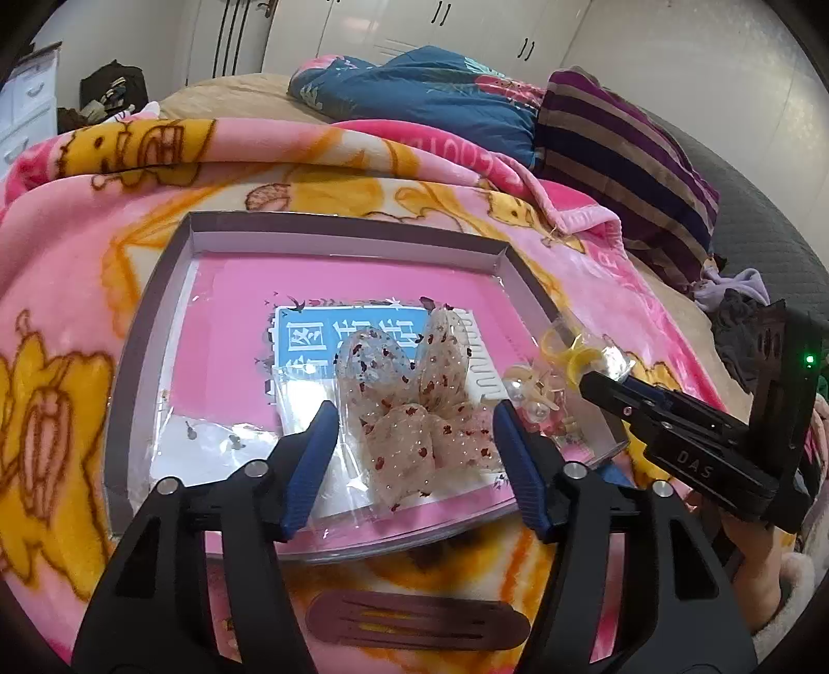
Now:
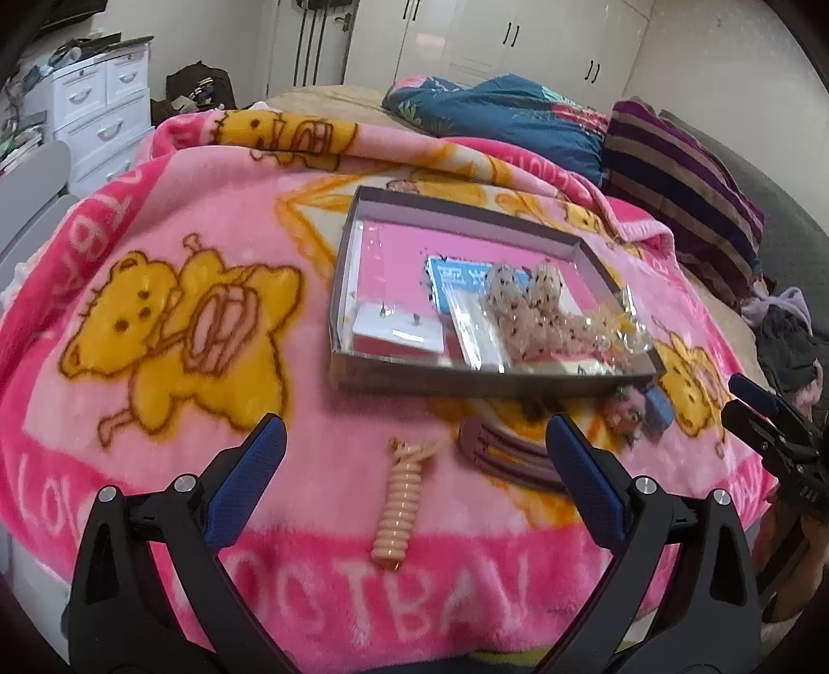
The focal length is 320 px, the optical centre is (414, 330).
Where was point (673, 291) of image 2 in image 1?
[625, 293]
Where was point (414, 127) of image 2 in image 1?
[316, 113]
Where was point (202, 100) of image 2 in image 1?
[113, 102]
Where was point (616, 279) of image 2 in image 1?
[555, 293]
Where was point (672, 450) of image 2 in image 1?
hidden
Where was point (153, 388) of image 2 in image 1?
out of view
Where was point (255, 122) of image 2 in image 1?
[99, 140]
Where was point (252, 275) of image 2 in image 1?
[67, 370]
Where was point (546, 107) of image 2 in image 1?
[468, 79]
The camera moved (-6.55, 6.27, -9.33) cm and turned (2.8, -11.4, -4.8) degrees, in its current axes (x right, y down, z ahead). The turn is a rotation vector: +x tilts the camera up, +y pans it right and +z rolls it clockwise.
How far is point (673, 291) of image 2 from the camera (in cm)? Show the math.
Match in image 1: (625, 293)
Lens distortion: too large to triangulate
Estimated depth ≈ 42.2 cm
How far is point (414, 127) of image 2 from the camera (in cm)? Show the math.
Match in image 1: (316, 113)
Lens distortion: too large to triangulate
Estimated depth ≈ 77.1 cm
